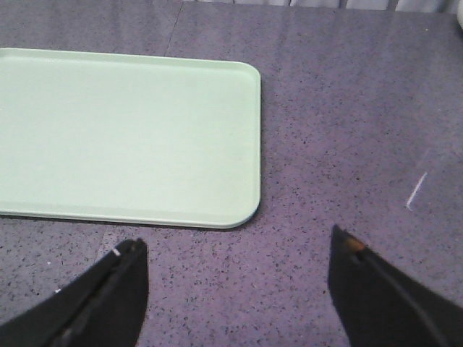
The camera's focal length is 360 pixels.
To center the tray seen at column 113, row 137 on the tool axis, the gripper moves 13.0cm to the left and 3.6cm down.
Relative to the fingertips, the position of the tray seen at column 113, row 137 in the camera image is higher.
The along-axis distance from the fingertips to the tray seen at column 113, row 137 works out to 27.1cm.
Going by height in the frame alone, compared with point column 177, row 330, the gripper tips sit higher.
